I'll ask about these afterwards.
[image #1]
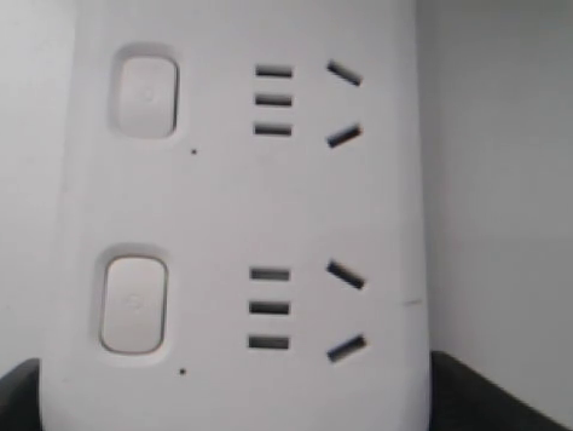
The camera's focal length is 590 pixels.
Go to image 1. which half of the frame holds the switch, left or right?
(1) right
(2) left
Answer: (2) left
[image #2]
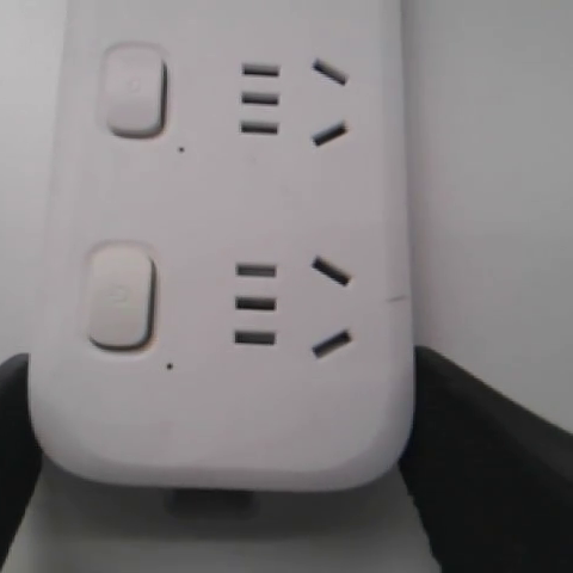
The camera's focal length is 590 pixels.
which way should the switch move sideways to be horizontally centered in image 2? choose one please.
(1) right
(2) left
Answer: (1) right
